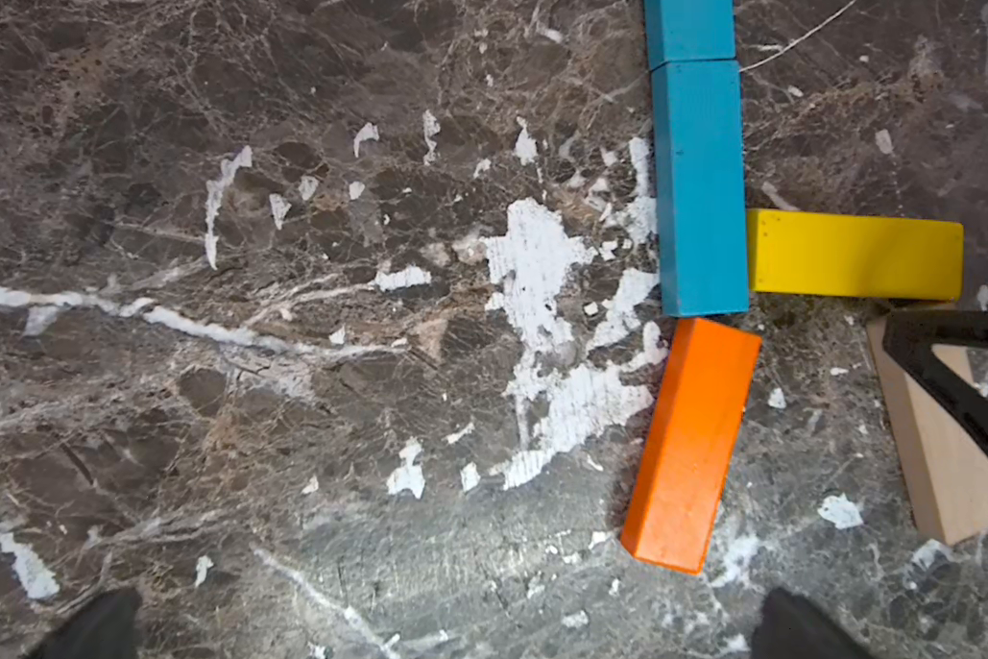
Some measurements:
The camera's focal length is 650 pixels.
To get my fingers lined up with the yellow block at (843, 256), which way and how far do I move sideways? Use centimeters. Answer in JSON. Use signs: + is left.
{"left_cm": -15.5}
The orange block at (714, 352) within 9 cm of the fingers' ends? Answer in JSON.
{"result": false}
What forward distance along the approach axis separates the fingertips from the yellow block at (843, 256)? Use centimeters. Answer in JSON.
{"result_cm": 16.4}
